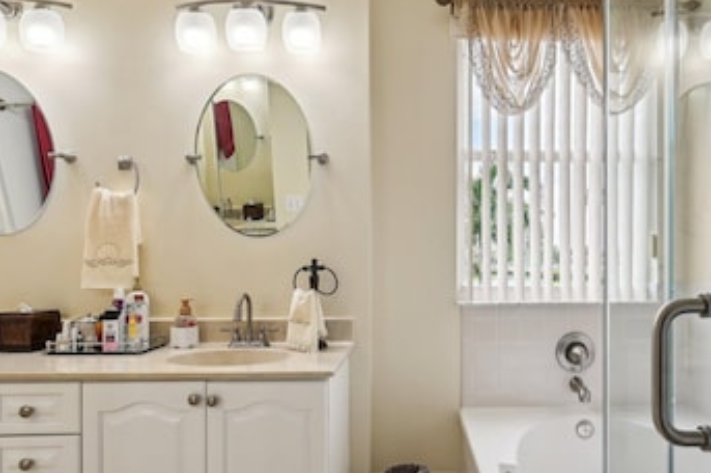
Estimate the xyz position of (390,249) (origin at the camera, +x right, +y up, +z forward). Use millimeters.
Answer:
(178, -68, 2916)

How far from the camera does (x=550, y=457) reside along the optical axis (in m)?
2.51

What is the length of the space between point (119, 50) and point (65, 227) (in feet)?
2.68

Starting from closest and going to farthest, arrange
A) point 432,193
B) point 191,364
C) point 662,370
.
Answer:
point 662,370 → point 191,364 → point 432,193

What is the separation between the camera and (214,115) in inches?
114

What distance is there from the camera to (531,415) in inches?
105

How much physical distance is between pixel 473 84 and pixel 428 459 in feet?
5.83

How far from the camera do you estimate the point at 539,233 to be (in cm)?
283

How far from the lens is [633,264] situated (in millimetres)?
1183

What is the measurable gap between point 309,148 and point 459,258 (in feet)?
2.77

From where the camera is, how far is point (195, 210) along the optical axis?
9.48ft

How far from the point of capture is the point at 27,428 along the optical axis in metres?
2.23

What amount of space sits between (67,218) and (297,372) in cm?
141

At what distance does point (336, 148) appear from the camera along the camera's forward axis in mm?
2841

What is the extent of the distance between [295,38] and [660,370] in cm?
225

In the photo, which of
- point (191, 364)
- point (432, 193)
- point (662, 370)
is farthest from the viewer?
point (432, 193)

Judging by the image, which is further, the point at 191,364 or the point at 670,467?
the point at 191,364

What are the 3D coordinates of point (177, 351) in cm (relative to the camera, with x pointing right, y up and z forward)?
(-72, -48, 267)

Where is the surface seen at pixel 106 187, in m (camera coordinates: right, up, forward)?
(-1.08, 0.21, 2.92)

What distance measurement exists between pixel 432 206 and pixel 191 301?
117cm

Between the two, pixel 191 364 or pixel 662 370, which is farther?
pixel 191 364

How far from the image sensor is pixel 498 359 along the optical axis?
2835 mm

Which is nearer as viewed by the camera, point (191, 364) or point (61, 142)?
point (191, 364)
